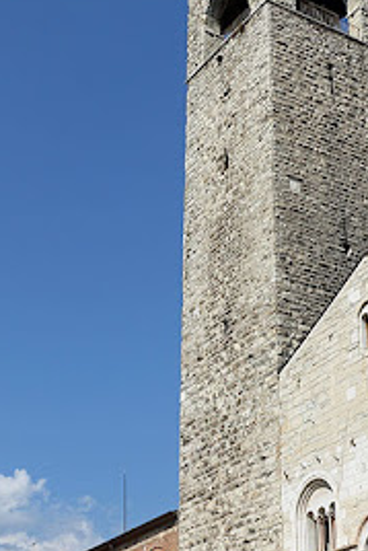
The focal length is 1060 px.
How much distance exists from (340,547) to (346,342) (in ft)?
17.9

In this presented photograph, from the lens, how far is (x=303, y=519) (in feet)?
91.6

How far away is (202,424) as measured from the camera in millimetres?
33287

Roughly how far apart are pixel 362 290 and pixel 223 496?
804 centimetres

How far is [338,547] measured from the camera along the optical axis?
2577 centimetres

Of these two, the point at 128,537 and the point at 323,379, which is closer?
the point at 323,379

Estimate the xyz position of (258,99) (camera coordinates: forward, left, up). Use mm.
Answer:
(34661, -2403, 5624)

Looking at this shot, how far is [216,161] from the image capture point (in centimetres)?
3616

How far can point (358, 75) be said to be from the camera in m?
36.8

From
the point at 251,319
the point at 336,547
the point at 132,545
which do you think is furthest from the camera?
the point at 132,545

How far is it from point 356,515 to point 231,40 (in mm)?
18338

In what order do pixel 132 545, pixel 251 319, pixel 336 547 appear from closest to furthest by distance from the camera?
pixel 336 547 → pixel 251 319 → pixel 132 545

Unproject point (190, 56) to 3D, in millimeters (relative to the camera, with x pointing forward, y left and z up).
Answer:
(40378, -267, 8096)

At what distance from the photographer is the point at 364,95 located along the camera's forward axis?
1442 inches

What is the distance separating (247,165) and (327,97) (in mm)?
3780

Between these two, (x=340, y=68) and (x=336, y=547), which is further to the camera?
(x=340, y=68)

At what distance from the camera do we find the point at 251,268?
1280 inches

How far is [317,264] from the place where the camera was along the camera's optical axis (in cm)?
3216

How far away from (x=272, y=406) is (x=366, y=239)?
701cm

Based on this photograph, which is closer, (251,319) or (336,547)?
(336,547)

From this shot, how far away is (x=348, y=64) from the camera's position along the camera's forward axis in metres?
36.8

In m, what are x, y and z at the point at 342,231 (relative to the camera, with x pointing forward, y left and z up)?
(33.32, -4.97, 1.38)

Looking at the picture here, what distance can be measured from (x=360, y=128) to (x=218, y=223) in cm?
580
